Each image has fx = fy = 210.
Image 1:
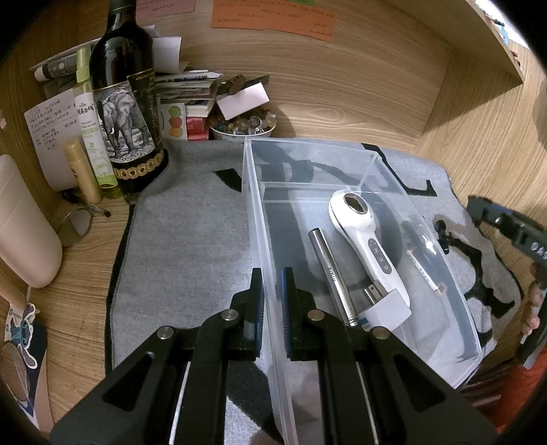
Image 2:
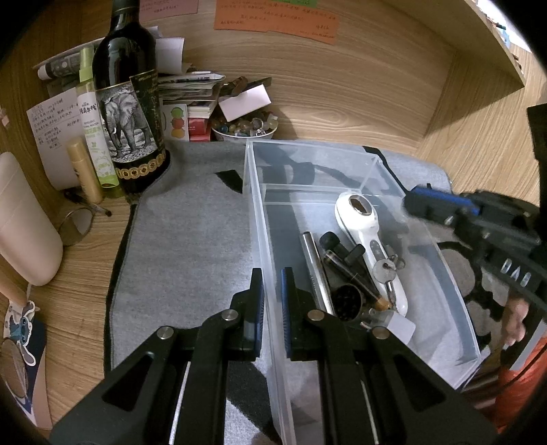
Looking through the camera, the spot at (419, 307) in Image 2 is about 0.179 m away.
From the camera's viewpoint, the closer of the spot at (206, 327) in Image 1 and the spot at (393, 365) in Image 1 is the spot at (393, 365) in Image 1.
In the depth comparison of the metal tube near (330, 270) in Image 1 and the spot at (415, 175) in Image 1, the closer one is the metal tube near (330, 270) in Image 1.
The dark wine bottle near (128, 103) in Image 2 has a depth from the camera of 0.136 m.
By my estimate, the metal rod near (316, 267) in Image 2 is 0.185 m from the camera.
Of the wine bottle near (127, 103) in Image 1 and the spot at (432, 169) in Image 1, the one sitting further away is the spot at (432, 169) in Image 1.
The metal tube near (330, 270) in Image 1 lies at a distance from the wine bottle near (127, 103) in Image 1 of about 0.247 m.
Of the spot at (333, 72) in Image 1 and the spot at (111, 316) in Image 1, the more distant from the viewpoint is the spot at (333, 72) in Image 1.
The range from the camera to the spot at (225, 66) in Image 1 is 0.279 m.
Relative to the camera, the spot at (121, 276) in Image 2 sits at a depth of 0.163 m.
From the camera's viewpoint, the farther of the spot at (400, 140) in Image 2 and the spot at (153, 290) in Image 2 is the spot at (400, 140) in Image 2.
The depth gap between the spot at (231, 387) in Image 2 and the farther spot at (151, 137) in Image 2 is 0.063 m.
